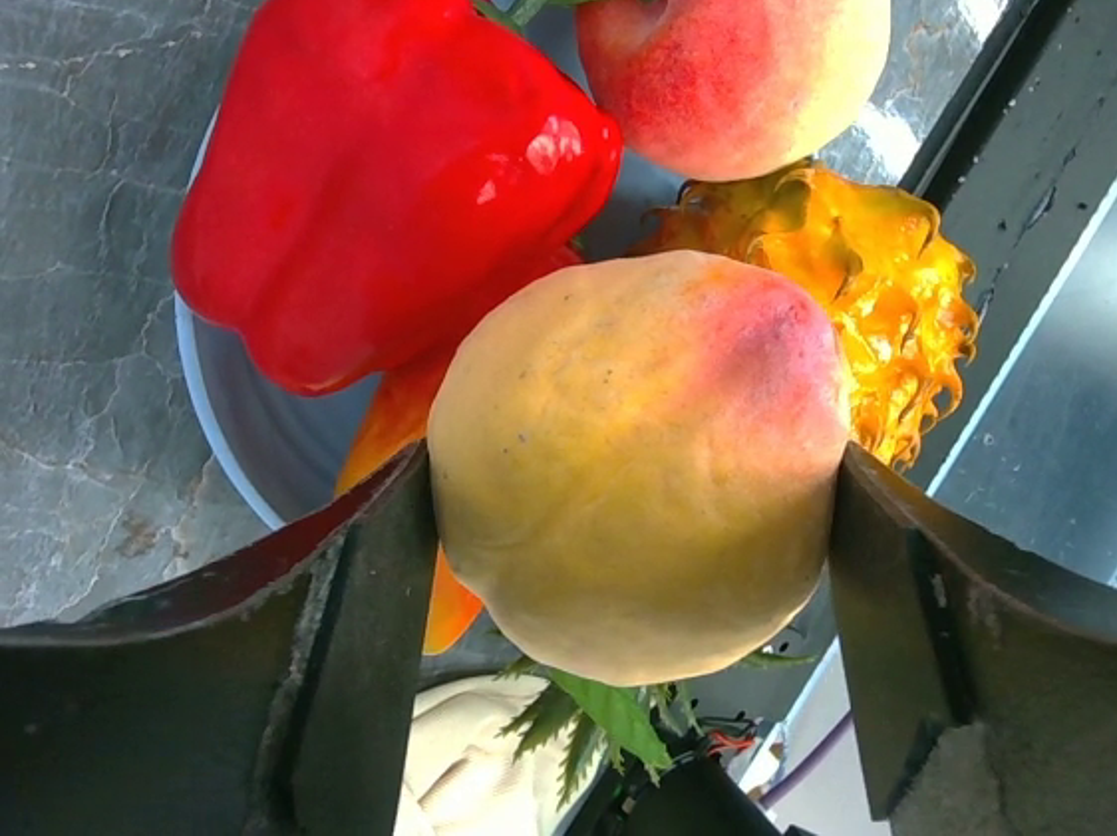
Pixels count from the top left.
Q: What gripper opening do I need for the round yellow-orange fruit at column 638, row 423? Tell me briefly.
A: It's about 0.069 metres across.
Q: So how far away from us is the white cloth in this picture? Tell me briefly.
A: About 0.274 metres from the camera.
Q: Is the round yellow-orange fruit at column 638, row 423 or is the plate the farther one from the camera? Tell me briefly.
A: The plate, by depth.
